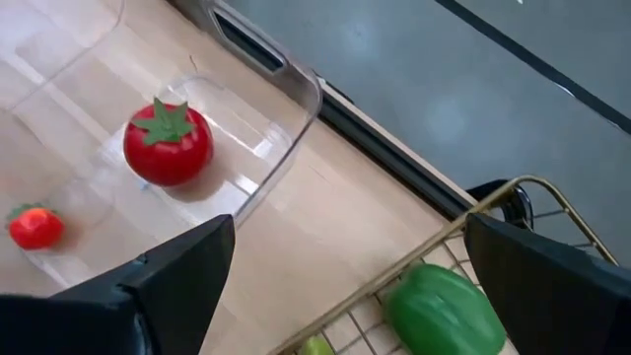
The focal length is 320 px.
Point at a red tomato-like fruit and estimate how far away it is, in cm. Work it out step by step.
Position in the image: (168, 141)
Endpoints: (137, 112), (197, 173)
Span in pixels = √((197 - 137)² + (173 - 112)²) = 86 px
Real span ≈ 6.5 cm
Depth = focal length × real span / span in pixels = 320 × 6.5 / 86 = 24.2 cm
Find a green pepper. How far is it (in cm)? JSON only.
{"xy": [441, 317], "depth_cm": 23.0}
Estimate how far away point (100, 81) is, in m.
0.322
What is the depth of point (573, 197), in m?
1.313
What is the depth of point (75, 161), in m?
0.297
